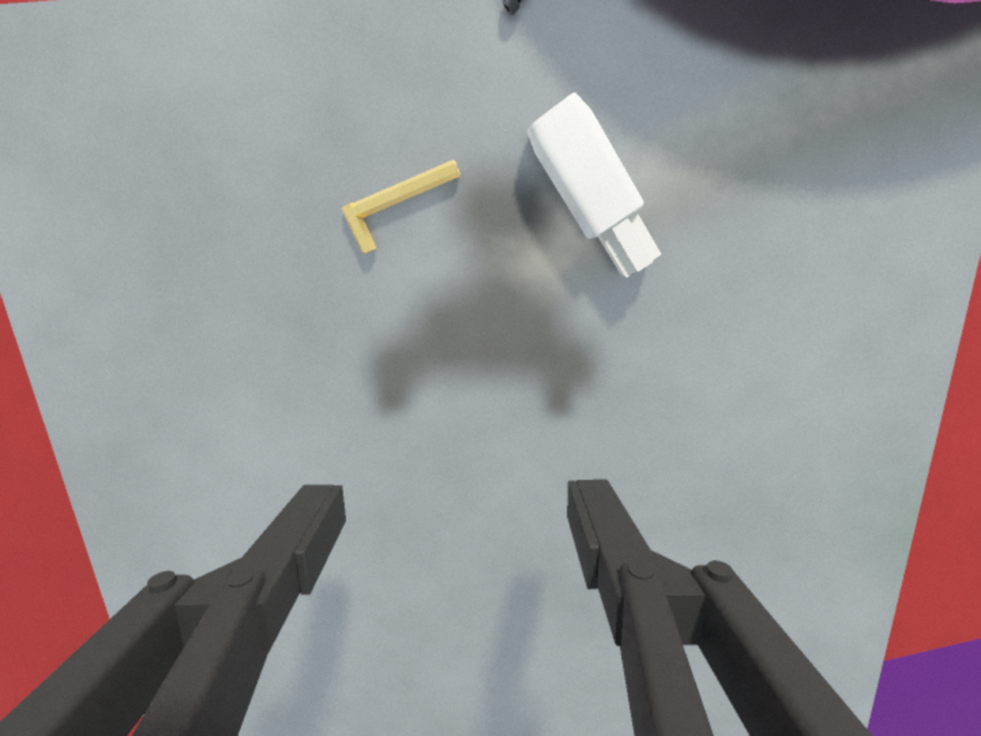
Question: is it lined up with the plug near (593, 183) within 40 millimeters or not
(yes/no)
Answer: No

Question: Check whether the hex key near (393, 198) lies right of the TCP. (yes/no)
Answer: No

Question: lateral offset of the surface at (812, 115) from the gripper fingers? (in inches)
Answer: From here, 4.0 inches right.

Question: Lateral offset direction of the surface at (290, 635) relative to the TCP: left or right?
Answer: I'm going with left.

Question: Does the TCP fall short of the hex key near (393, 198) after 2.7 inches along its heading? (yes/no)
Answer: No

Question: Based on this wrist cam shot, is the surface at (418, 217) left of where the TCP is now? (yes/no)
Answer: Yes

